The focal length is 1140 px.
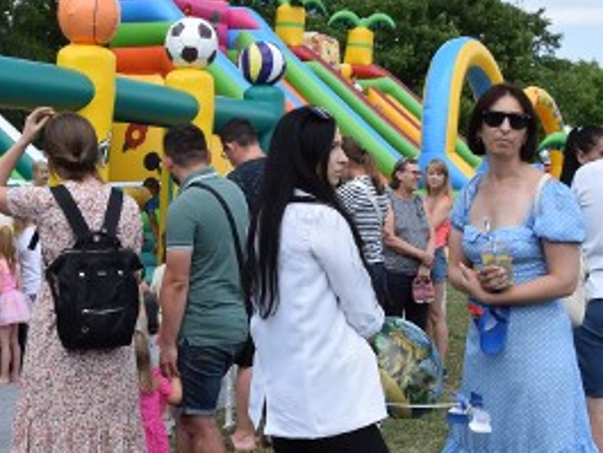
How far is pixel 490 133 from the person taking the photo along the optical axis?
3544mm

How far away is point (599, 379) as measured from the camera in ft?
14.8

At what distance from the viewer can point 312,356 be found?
10.4 feet

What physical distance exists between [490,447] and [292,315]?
83 cm

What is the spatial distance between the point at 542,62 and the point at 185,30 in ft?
139

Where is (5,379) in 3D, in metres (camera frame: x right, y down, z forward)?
(-2.07, 1.07, 7.95)

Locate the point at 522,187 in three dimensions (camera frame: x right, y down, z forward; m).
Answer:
(0.70, -0.12, 3.58)

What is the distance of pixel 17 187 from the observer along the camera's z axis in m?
4.04

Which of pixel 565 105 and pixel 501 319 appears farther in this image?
pixel 565 105

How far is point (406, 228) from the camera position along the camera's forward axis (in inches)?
287

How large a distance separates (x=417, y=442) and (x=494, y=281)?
2868 mm

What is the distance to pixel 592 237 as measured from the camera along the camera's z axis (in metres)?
4.52

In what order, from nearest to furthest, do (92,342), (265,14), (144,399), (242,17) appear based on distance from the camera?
(92,342)
(144,399)
(242,17)
(265,14)

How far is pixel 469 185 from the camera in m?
3.75

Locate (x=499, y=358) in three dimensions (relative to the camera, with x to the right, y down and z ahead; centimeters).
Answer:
(62, 41, 354)

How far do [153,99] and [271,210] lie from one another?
7.33m

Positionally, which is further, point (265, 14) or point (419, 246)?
point (265, 14)

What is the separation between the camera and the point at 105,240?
3916 millimetres

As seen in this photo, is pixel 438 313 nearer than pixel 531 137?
No

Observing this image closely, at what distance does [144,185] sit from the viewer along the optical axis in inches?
433

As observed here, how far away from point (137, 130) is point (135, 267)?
10327 mm

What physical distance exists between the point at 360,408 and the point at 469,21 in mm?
39639

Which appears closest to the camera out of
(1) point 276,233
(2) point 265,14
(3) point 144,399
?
(1) point 276,233
